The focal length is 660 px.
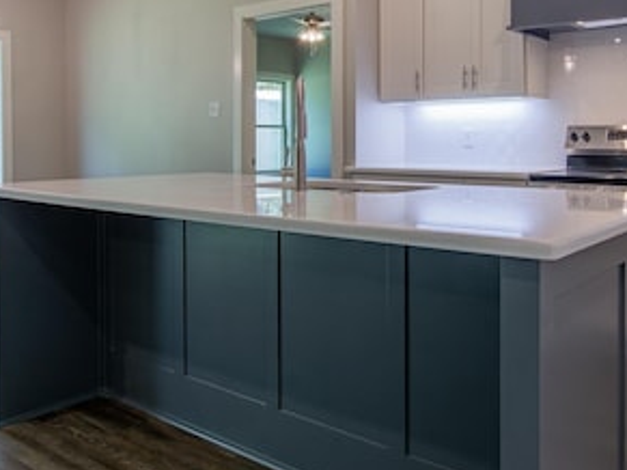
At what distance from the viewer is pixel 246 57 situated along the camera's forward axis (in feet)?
16.6

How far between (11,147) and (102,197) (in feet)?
16.4

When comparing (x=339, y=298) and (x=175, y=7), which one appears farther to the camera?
(x=175, y=7)

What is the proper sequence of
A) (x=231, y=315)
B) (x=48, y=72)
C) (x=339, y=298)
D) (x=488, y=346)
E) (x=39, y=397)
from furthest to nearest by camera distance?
(x=48, y=72) → (x=39, y=397) → (x=231, y=315) → (x=339, y=298) → (x=488, y=346)

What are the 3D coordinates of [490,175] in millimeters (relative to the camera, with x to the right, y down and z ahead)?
(1033, -349, 3739)

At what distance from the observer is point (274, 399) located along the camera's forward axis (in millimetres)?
2325

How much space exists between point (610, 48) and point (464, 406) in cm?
280

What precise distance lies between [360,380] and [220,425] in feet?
2.41

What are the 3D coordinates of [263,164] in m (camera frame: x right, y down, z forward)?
(-0.65, -0.99, 9.05)

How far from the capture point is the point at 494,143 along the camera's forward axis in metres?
4.32

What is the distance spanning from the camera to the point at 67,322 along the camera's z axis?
2937 millimetres

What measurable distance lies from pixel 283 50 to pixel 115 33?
291cm

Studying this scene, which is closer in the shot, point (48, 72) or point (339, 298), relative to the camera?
point (339, 298)

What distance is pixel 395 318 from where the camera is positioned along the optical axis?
193cm

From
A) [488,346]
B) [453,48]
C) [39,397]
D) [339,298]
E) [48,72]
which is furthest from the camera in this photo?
[48,72]

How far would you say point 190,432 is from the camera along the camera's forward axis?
2.67 m

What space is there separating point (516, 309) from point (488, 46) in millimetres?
3041

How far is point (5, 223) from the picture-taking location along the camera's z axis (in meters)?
2.70

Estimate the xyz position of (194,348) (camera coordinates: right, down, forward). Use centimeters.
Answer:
(-44, 41, 260)

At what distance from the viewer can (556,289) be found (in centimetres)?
128

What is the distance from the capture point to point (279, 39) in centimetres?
857

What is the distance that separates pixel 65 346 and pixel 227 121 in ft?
8.73

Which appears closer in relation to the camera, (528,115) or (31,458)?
(31,458)
